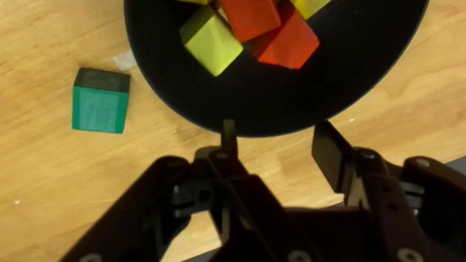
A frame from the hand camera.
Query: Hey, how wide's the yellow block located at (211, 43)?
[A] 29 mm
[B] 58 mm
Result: [A]
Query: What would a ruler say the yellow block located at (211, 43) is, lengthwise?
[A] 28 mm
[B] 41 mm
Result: [B]
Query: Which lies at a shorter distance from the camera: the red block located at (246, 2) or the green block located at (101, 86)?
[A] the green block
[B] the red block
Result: [B]
